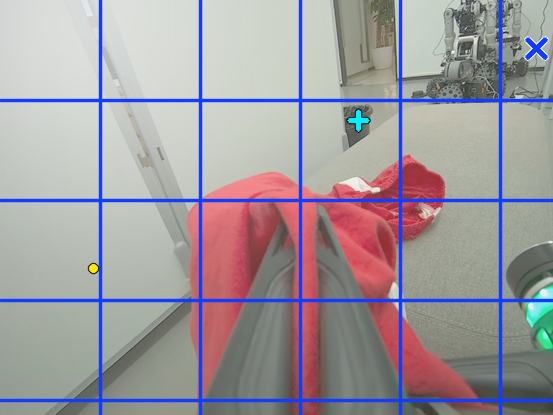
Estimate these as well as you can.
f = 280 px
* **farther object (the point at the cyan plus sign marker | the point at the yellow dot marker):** point at the cyan plus sign marker
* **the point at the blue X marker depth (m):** 2.5
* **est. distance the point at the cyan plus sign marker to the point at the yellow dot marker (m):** 1.3
